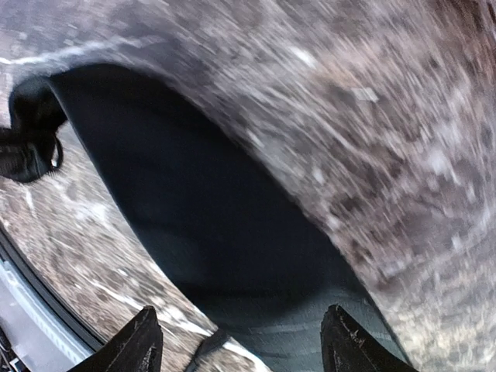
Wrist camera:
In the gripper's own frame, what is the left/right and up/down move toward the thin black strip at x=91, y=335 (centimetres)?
Left 14.6cm, down 13.1cm
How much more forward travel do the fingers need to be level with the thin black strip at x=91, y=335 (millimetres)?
58mm
